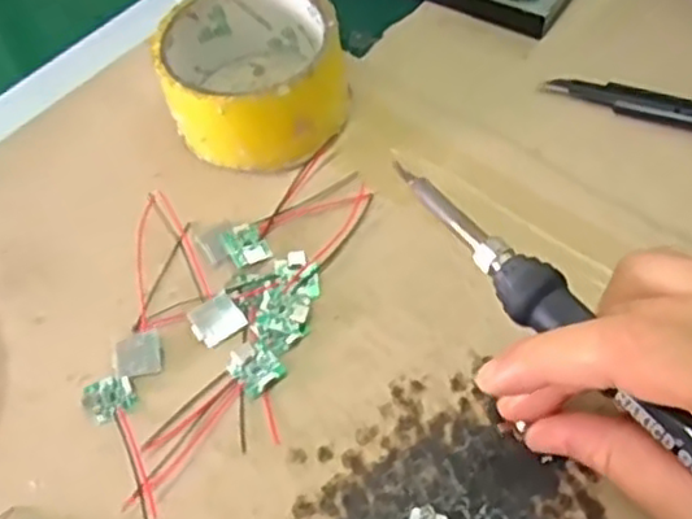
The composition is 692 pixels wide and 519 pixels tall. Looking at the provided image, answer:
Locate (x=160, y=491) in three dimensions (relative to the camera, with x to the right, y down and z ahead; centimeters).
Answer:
(-6.8, 8.6, 30.3)

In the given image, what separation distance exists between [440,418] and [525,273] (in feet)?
0.24

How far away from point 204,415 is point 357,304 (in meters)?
0.08

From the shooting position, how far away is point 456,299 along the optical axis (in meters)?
0.34

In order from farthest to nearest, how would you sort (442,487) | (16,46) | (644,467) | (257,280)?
(16,46) > (257,280) > (442,487) > (644,467)

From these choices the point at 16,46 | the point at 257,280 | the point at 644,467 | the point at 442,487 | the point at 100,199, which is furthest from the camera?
the point at 16,46

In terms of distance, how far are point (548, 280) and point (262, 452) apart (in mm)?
125

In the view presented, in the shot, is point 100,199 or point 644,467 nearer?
point 644,467

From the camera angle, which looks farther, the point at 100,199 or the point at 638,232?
the point at 100,199

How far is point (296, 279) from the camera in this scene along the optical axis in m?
0.35

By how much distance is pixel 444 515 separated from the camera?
11.38 inches

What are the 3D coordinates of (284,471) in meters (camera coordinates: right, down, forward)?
(-0.023, 0.079, 0.305)

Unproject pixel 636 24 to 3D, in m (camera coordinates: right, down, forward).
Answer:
(0.156, -0.127, 0.432)

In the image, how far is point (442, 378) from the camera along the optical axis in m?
0.32

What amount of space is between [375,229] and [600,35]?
17.6 centimetres

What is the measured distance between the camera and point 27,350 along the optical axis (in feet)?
1.14

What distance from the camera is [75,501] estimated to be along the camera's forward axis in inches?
12.00

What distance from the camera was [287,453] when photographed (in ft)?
1.01

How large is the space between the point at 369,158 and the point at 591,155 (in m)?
0.10

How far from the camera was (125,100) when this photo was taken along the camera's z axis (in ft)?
1.36

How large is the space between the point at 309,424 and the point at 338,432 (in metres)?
0.01

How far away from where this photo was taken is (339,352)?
1.089 ft

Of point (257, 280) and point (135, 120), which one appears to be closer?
point (257, 280)
